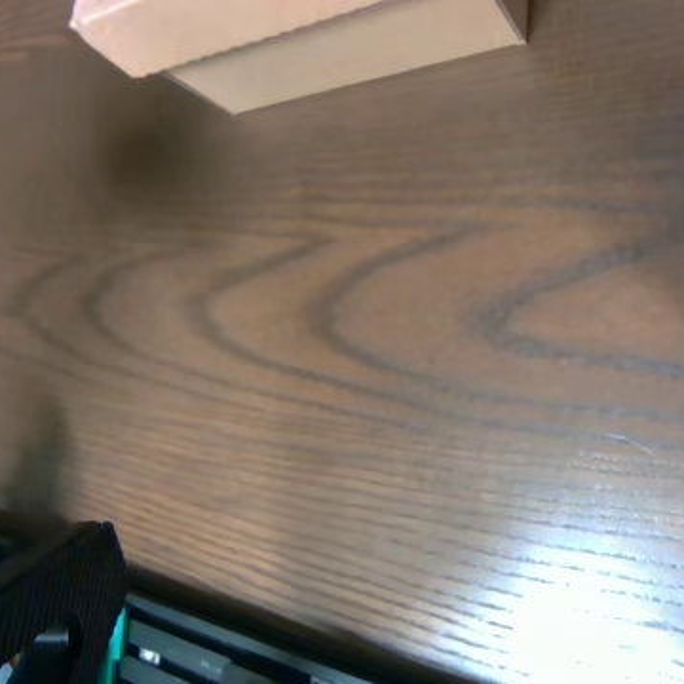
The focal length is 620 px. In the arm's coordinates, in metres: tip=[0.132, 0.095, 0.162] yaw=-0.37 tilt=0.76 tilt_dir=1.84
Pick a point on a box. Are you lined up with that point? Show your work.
Box: pixel (257, 54)
Spot straight below the gripper: (625, 487)
Offset right in the picture ≈ -0.156 m
Offset up in the picture ≈ 0.206 m
Picture right, in the arm's axes = (cos(yaw), sin(yaw)) = (cos(-0.37), sin(-0.37)) = (0.932, -0.362)
Picture up, in the arm's axes = (-sin(yaw), cos(yaw)) = (0.362, 0.932)
Move = offset right × picture right + offset up × picture up = -0.156 × (0.932, -0.362) + 0.206 × (0.362, 0.932) = (-0.071, 0.248) m
Target = tip + move = (0.132, 0.095) + (-0.071, 0.248) = (0.061, 0.343) m
Length of the move = √((-0.071)² + 0.248²) = 0.258 m
Lined up (within 0.02 m)? 0.258 ≥ 0.02, so no
